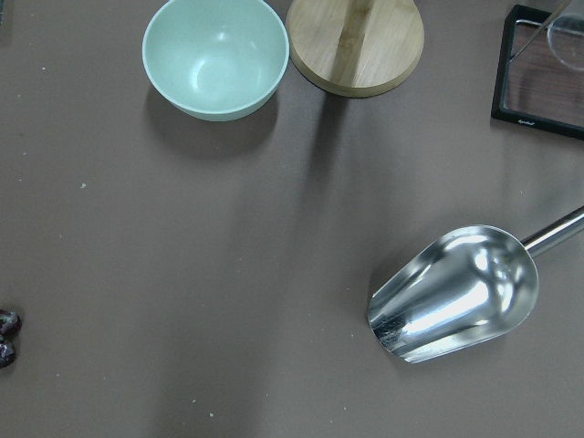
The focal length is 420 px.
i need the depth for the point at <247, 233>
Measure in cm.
Maybe 41 cm.

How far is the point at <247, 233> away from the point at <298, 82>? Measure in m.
It comes to 0.17 m.

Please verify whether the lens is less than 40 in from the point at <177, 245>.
yes

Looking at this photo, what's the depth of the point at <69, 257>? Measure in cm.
The point at <69, 257> sits about 40 cm away.

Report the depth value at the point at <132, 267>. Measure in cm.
Maybe 40 cm.

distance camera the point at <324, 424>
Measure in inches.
Estimated at 15 in.

